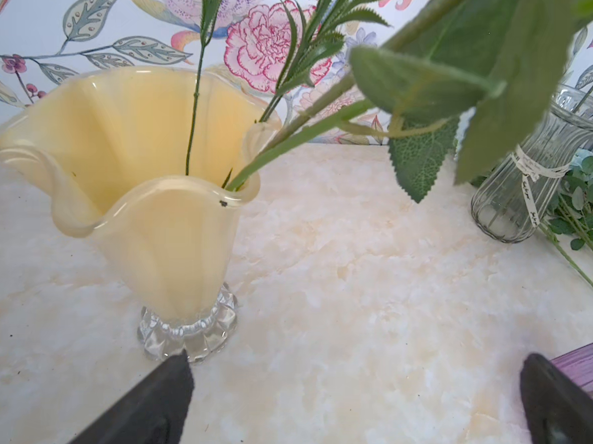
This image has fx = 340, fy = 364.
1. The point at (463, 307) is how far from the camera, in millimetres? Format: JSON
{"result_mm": 409}
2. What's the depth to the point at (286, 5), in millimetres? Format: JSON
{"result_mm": 439}
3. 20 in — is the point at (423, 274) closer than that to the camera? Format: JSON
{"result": true}
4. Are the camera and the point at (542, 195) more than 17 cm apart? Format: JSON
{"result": true}
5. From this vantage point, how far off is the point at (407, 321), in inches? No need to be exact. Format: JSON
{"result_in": 15}
